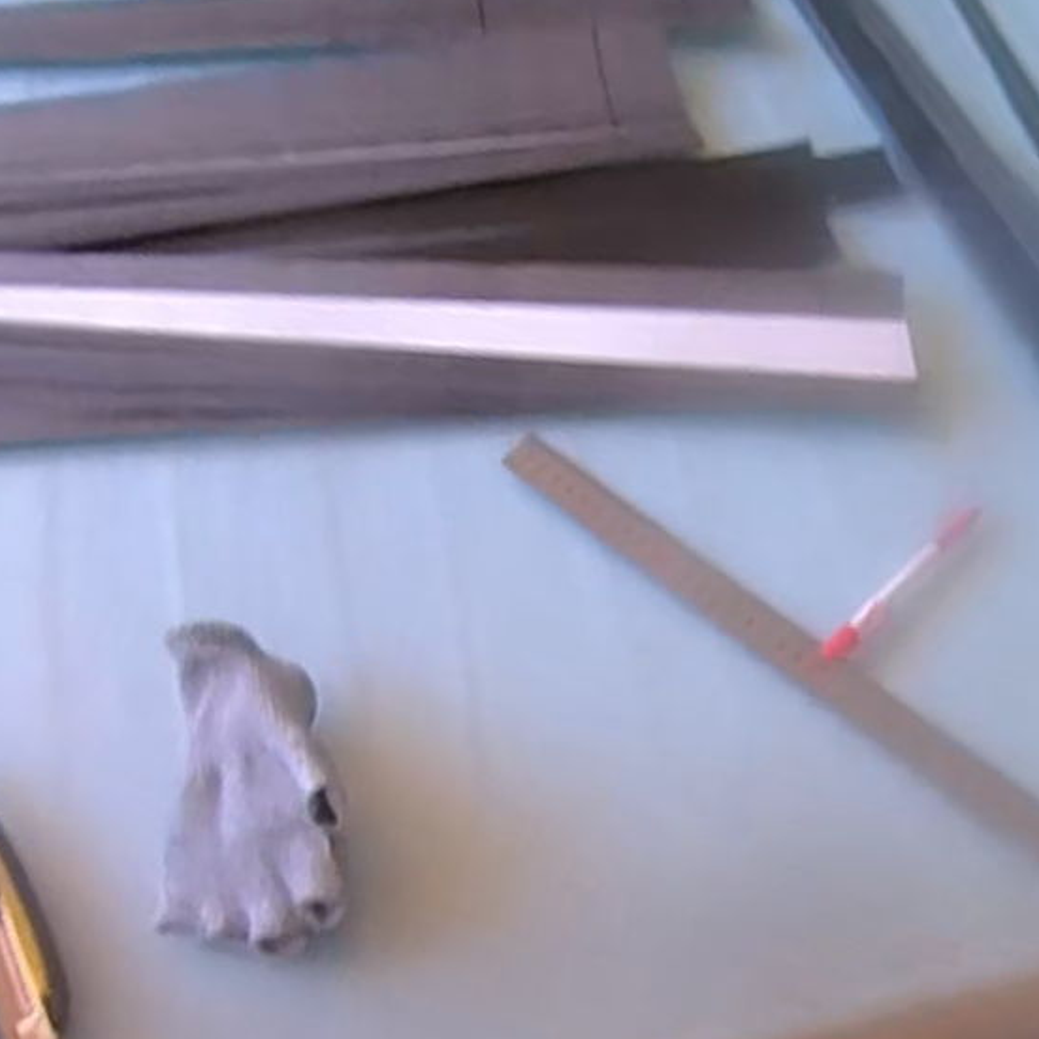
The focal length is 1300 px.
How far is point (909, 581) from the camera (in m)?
0.68
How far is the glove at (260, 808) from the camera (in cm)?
57.1
